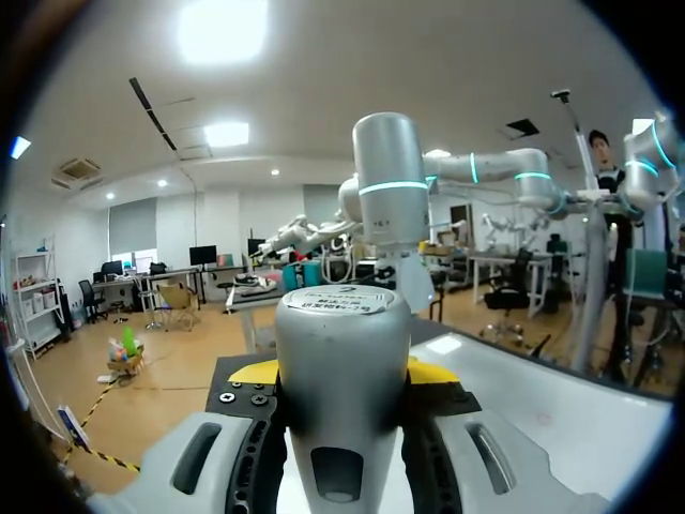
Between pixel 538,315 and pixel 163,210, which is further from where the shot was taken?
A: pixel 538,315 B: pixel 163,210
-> B
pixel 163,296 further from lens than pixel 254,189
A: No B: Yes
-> A
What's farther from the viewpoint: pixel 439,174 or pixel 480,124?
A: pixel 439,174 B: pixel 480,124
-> B
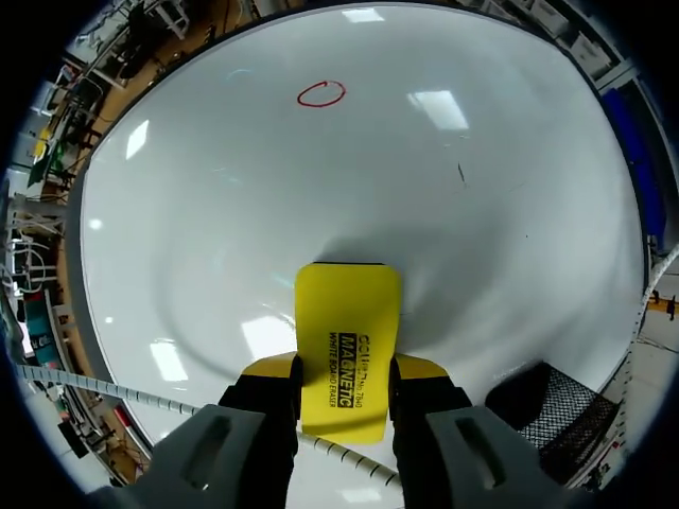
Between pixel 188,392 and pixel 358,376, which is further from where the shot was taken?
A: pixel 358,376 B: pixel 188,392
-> B
